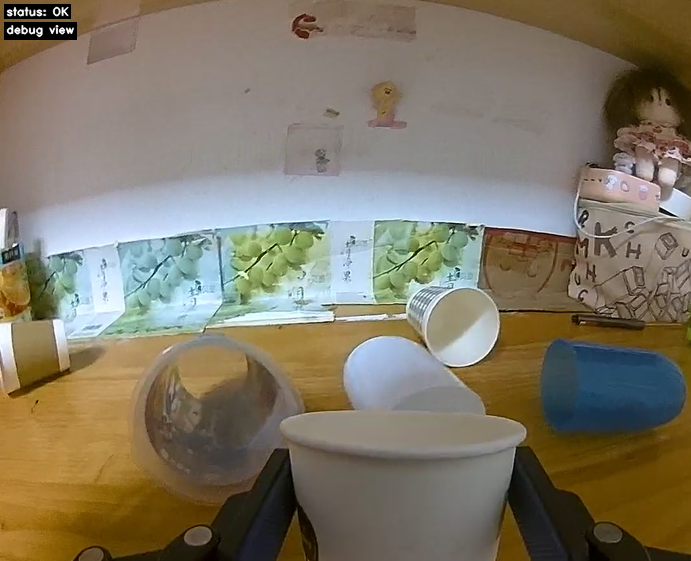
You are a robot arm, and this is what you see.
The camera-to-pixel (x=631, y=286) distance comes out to 43.6 centimetres.
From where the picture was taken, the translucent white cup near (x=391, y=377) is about 21.5 centimetres away.
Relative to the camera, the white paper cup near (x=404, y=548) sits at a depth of 7.3 centimetres.
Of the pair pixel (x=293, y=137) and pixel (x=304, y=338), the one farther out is pixel (x=293, y=137).
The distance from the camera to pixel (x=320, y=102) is 49.5 centimetres.
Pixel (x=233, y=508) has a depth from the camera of 8.1 centimetres.
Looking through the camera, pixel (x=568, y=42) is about 48.6 centimetres away.
